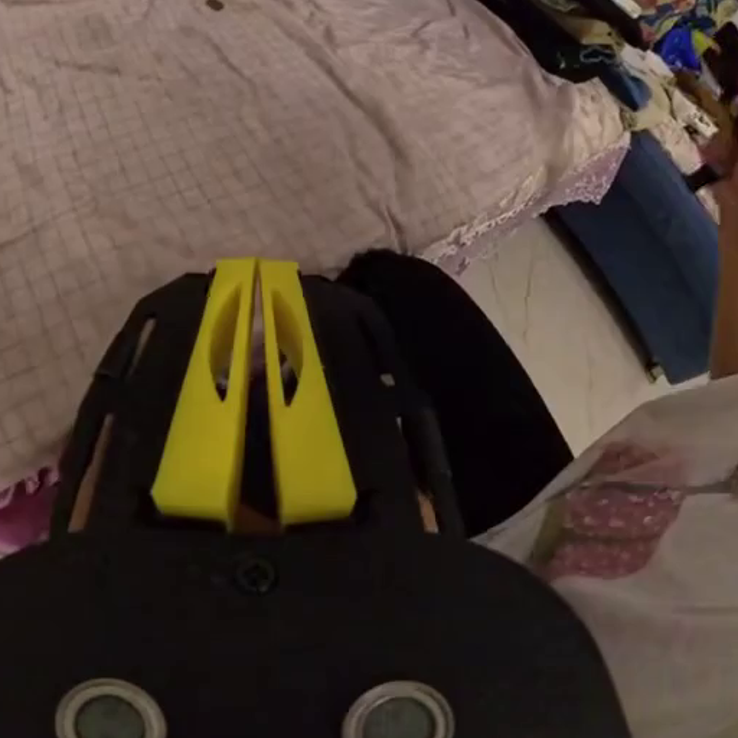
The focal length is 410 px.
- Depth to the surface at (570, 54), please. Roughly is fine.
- 84 centimeters
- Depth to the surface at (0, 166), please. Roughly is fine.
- 28 centimeters
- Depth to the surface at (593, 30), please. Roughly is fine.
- 76 centimeters
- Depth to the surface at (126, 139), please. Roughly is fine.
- 35 centimeters
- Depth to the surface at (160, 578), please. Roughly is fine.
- 5 centimeters
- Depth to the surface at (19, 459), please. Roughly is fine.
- 28 centimeters
